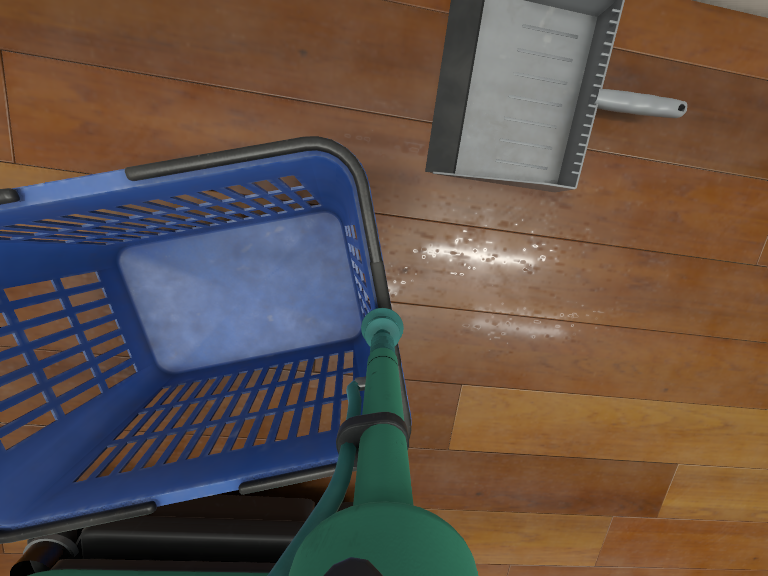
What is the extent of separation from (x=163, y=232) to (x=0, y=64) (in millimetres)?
302

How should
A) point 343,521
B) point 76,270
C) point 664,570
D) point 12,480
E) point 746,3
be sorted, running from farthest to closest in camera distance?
point 664,570
point 746,3
point 76,270
point 12,480
point 343,521

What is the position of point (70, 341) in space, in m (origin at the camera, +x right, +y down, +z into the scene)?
(-0.504, 0.086, 0.473)

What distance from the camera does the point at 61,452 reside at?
341 millimetres

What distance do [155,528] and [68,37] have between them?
69.5 cm

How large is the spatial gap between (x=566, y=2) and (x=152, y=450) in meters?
0.777

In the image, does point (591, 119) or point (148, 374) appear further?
point (148, 374)

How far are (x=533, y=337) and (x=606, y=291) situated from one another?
149mm

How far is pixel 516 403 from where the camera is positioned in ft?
1.832

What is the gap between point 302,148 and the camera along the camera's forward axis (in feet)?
0.716

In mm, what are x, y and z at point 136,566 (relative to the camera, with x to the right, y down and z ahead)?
(-334, 376, 397)

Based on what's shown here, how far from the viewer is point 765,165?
491 millimetres

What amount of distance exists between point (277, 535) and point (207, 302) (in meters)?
0.378

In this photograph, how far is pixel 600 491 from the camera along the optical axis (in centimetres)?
61.9

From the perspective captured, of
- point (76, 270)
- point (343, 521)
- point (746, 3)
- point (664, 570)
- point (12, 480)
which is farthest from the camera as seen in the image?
point (664, 570)

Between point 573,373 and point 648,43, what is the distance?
53.7 cm

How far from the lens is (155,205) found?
0.903ft

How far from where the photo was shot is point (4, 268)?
0.320 metres

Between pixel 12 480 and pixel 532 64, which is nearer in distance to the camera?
pixel 12 480

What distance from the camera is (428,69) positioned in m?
0.424

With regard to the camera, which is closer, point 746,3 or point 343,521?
point 343,521

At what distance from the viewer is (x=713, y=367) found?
57.2cm

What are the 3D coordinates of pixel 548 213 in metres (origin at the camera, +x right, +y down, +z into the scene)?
(0.269, -0.122, 0.482)
